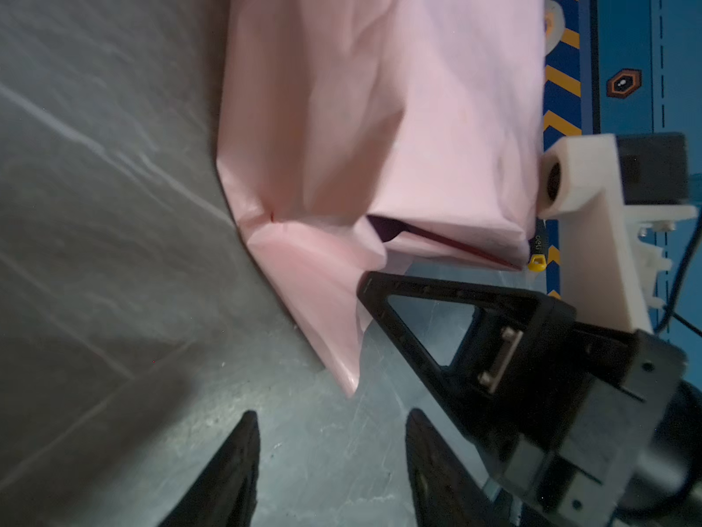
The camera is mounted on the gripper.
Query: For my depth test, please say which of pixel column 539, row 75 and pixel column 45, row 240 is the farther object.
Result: Of the pair pixel column 539, row 75 and pixel column 45, row 240, the one farther out is pixel column 539, row 75.
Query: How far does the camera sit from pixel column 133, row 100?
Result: Pixel column 133, row 100 is at a depth of 3.6 inches.
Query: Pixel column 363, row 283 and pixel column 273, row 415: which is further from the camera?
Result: Depth comparison of pixel column 363, row 283 and pixel column 273, row 415: the farther is pixel column 363, row 283.
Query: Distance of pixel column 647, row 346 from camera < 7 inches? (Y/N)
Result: Y
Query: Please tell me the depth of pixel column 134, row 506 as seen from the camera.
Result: Relative to the camera, pixel column 134, row 506 sits at a depth of 3.6 inches.
